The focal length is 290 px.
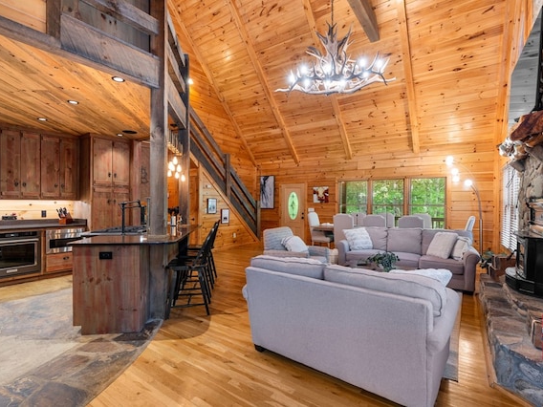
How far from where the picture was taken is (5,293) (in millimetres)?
4189

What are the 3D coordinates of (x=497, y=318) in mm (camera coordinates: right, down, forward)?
(2039, 1039, 2661)

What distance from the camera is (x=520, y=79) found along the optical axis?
316 centimetres

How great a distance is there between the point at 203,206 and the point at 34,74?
4.51 m

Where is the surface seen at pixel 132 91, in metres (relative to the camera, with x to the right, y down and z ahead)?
(-1.61, -1.30, 3.39)

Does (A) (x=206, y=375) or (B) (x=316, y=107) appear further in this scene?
(B) (x=316, y=107)

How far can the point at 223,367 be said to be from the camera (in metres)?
2.36

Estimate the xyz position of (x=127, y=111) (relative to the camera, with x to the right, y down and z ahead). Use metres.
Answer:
(-2.01, -1.29, 4.08)

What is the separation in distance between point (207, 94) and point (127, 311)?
6.64m

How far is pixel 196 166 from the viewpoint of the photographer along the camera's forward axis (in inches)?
273

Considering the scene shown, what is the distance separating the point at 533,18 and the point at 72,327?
652 centimetres

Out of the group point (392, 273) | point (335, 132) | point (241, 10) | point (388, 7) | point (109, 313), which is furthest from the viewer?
point (335, 132)

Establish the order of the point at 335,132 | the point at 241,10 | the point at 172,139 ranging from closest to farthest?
1. the point at 172,139
2. the point at 241,10
3. the point at 335,132

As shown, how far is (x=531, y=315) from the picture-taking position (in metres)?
2.40

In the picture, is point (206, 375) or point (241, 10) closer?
point (206, 375)

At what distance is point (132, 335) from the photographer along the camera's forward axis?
2893 mm

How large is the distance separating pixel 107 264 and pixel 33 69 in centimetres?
200

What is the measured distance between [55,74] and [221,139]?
5.91 m

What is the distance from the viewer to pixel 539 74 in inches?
107

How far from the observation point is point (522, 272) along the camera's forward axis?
3.04m

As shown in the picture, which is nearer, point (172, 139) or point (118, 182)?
point (172, 139)

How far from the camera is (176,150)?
15.1 feet

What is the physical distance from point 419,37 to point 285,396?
20.0ft
